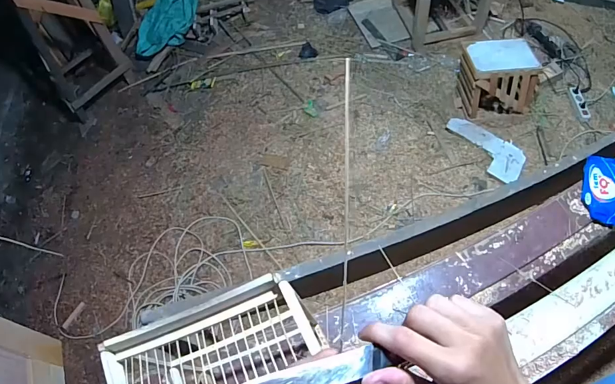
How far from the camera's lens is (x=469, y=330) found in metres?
0.256

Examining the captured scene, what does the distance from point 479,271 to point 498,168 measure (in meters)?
0.848

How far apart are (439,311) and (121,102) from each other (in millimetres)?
1982

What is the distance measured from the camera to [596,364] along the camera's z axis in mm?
873

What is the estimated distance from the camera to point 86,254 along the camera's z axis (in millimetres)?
1443

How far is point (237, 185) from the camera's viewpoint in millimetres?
1539

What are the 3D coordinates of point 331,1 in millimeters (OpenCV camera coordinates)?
(133, -1018, 2025)

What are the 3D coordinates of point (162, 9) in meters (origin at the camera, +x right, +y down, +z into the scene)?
(-0.762, -0.954, 1.897)

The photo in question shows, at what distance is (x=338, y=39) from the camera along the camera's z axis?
6.282ft

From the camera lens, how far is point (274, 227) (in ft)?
4.694

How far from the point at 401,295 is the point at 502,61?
1048mm

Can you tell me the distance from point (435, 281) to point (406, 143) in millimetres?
908

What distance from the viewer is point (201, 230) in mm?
1458

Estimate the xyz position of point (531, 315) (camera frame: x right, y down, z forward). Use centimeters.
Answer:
(41.7, 23.7, 65.6)

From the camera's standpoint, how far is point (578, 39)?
170.2cm

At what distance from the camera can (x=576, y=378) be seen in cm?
88.5

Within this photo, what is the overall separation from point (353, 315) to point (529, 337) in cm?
33.5
